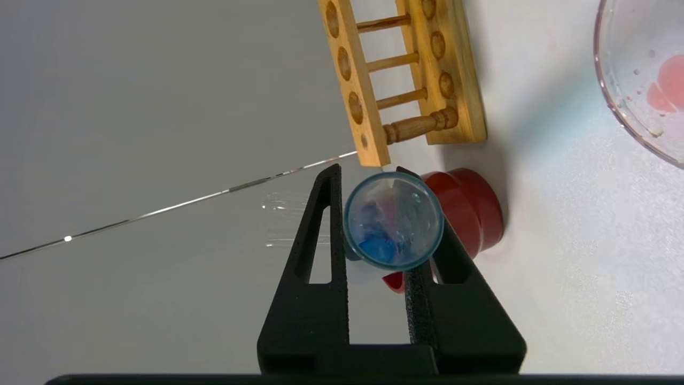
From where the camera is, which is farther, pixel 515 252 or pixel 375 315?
pixel 375 315

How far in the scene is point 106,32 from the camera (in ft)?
1.194

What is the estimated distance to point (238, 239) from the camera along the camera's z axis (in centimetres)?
42.8

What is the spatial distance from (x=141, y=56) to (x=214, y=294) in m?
0.288

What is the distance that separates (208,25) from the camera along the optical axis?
0.390 metres

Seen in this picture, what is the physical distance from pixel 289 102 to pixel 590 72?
0.320 m

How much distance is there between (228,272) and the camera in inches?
16.92

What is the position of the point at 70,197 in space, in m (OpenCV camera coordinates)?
(-0.294, 0.008, 0.375)

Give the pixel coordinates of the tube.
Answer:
(393, 225)

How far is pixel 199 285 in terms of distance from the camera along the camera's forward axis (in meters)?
0.422

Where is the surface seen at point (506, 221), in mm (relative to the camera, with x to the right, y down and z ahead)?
(127, 24, 260)

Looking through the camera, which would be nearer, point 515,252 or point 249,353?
point 515,252

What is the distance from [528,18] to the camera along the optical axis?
0.190 metres

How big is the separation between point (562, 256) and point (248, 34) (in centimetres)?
38.2

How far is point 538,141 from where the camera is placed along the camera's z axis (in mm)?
209

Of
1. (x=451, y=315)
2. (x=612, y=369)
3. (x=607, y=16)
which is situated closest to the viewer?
(x=451, y=315)

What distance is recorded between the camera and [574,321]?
8.92 inches

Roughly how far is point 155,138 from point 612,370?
45.0cm
